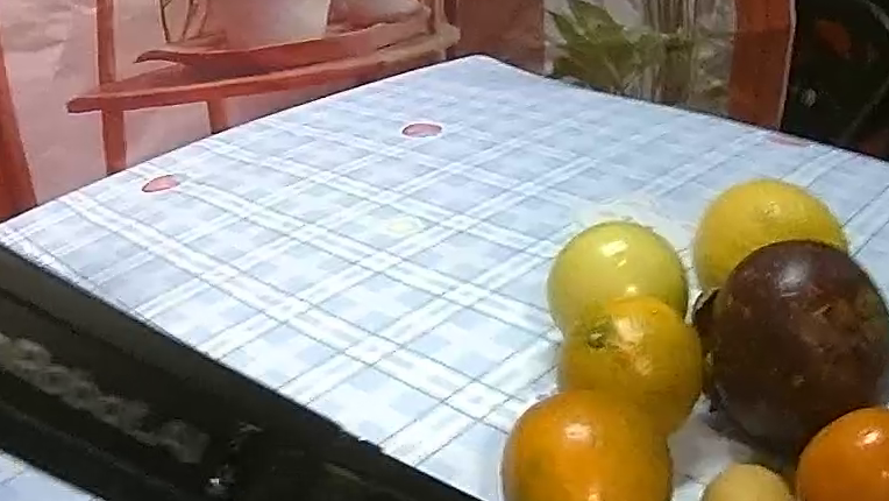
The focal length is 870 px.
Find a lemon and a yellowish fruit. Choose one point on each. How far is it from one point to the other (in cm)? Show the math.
Lemon: at (612, 260), depth: about 27.2 cm
Yellowish fruit: at (761, 212), depth: about 27.6 cm
Offset in the image plane: about 5.3 cm
Depth offset = 27.6 - 27.2 = 0.4 cm
Distance = sqrt(offset in the image plane^2 + depth offset^2) = sqrt(5.3^2 + 0.4^2) = 5.3 cm
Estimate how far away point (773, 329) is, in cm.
22.6
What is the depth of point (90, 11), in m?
0.79
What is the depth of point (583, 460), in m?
0.20
